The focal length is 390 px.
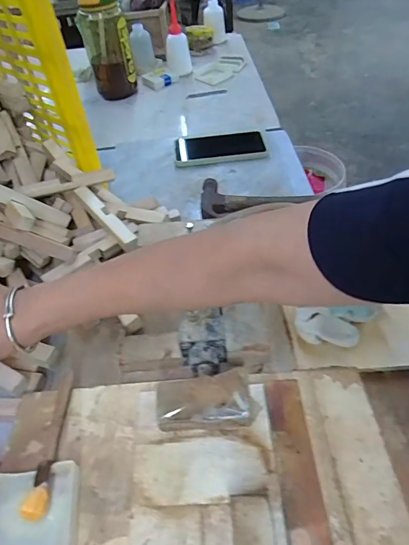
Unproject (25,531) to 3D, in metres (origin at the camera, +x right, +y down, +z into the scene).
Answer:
(-0.140, 0.199, 0.325)

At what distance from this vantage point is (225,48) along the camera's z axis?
3.407ft

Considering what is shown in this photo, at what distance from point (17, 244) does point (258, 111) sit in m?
0.591

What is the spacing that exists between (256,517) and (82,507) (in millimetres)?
138

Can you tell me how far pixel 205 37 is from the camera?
100.2 cm

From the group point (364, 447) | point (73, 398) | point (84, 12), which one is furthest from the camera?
point (84, 12)

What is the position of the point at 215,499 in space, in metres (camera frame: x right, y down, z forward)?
(0.008, 0.174, 0.328)

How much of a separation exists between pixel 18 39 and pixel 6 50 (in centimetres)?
5.5

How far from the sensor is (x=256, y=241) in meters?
0.289

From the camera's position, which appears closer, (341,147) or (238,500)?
(238,500)

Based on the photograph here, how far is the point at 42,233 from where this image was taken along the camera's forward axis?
0.498 metres

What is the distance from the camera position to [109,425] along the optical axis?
0.374 meters

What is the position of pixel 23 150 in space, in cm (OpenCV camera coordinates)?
(-27.0, -18.4, 55.9)

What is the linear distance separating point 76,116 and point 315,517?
0.506m

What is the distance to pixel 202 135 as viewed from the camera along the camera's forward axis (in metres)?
0.753

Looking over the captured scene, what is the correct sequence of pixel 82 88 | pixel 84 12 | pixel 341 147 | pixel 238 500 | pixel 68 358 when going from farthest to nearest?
pixel 341 147 → pixel 82 88 → pixel 84 12 → pixel 68 358 → pixel 238 500

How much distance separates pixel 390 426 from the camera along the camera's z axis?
38.4cm

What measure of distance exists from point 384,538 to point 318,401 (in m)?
0.102

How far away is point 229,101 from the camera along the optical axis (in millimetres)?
857

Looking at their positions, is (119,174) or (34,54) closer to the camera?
(34,54)

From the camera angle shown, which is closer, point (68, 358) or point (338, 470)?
point (338, 470)

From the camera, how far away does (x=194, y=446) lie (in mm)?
353

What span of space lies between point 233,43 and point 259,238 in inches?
39.60
